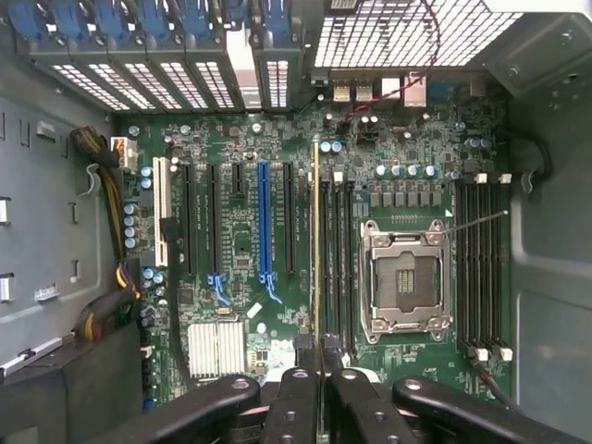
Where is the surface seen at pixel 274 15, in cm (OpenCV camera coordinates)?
(-1.0, -10.2, 17.5)

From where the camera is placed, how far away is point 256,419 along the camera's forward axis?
0.315 feet

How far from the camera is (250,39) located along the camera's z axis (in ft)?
0.63

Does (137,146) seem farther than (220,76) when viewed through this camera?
Yes

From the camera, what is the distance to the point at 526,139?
0.28 m

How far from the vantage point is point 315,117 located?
0.30 metres

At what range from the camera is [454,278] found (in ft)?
1.01

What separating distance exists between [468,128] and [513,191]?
2.58 inches

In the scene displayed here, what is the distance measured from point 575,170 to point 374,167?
0.452ft

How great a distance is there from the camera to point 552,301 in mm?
264

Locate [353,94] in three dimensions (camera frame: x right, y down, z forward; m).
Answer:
(0.048, -0.107, 0.295)

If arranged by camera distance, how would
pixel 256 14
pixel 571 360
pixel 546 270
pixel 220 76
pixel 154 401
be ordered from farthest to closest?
pixel 154 401 > pixel 546 270 > pixel 571 360 > pixel 220 76 > pixel 256 14

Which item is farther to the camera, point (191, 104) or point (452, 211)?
point (452, 211)

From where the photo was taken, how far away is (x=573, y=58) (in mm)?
201

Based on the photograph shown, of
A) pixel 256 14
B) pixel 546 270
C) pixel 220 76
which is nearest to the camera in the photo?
pixel 256 14

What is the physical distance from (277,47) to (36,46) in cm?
12.6

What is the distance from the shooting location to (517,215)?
30.4 centimetres

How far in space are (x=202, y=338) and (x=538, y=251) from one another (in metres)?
0.27

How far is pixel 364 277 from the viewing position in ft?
0.99

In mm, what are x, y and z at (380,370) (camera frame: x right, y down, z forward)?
(72, 121, 306)

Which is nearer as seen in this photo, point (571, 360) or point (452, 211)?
point (571, 360)

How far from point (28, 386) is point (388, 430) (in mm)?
179

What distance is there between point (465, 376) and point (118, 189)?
0.33 meters
